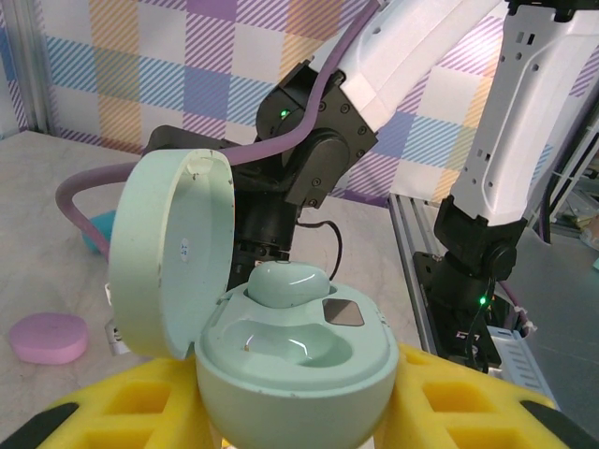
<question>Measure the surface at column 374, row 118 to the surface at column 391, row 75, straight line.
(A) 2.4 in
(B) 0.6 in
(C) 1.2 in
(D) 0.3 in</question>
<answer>(C)</answer>
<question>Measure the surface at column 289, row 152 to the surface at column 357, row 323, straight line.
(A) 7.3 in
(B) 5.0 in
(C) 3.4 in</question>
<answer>(A)</answer>
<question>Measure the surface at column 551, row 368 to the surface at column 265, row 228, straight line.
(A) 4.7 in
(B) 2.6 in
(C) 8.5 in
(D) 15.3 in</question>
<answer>(D)</answer>
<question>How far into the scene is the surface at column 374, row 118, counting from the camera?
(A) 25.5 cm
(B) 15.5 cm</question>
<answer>(A)</answer>
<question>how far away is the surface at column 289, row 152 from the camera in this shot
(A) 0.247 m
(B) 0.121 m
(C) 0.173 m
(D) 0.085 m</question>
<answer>(A)</answer>
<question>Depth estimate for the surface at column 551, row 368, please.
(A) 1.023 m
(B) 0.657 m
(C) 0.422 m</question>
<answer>(C)</answer>
